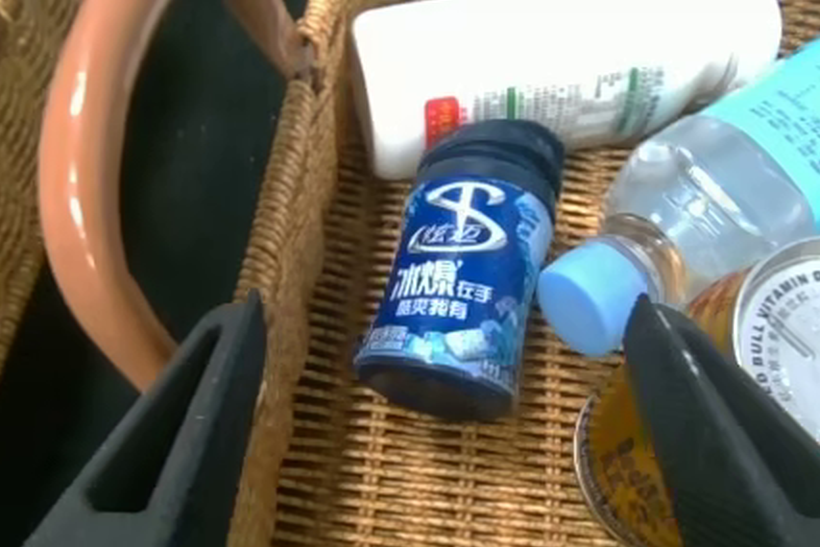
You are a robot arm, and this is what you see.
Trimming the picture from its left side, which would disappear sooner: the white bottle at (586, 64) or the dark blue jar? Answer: the dark blue jar
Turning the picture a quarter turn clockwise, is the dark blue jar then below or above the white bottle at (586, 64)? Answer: above
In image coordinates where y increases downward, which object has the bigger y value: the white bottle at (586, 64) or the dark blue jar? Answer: the dark blue jar
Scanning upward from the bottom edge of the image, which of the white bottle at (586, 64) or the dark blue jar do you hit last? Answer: the white bottle
